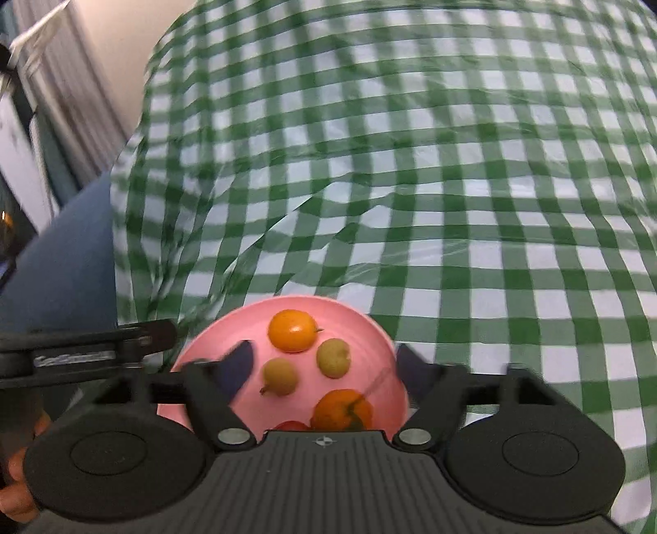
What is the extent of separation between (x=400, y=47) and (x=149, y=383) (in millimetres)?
484

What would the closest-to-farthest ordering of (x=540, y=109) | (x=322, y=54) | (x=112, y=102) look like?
(x=540, y=109), (x=322, y=54), (x=112, y=102)

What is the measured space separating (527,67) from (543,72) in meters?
0.03

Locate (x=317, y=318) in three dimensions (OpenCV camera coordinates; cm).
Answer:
(-0.7, 3.7, 25.9)

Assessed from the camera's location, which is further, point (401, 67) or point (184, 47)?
point (184, 47)

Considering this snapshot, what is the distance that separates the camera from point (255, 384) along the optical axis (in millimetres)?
239

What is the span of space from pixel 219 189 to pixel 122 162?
163 millimetres

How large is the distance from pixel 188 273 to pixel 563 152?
52.0 centimetres

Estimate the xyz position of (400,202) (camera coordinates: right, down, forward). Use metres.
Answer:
(0.090, -0.088, 0.358)

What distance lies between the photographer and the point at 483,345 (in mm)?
212

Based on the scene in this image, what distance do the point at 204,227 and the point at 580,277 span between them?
18.19 inches

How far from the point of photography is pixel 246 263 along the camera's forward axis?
347 mm

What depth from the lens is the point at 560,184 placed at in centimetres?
29.0

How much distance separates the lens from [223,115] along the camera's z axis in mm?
430

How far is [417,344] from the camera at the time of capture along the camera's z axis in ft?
0.77

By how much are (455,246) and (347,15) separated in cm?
38.5

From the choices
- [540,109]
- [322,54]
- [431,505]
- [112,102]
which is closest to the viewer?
[431,505]

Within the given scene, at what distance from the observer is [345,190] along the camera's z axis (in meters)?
0.40

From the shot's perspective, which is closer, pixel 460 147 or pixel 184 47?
pixel 460 147

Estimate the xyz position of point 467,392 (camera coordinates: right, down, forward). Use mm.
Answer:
(39, 33, 74)

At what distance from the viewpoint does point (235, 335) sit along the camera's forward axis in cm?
27.0

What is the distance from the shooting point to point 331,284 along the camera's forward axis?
0.30m

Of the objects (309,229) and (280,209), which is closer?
(309,229)
